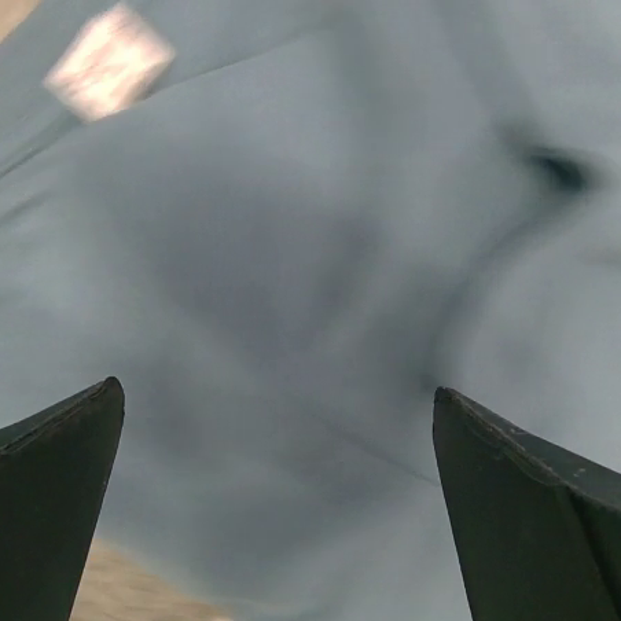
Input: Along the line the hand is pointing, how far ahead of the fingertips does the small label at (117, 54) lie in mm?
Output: 85 millimeters.
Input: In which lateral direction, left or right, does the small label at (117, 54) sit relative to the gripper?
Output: Left.
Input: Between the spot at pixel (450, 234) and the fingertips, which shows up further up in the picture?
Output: The spot at pixel (450, 234).
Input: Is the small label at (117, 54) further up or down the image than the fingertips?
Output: Up.
